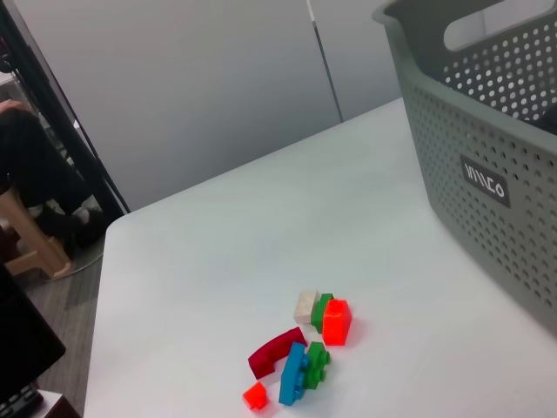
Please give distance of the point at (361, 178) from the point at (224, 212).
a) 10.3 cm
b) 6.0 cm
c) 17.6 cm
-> c)
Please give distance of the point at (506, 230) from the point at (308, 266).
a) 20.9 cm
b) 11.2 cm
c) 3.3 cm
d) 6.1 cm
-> a)
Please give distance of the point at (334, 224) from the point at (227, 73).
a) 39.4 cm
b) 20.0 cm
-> a)
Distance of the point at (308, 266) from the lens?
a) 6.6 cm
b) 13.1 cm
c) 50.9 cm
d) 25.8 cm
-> c)
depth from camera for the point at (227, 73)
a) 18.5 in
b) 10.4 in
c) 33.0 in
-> c)
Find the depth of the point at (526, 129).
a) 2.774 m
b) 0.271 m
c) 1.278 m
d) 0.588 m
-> b)
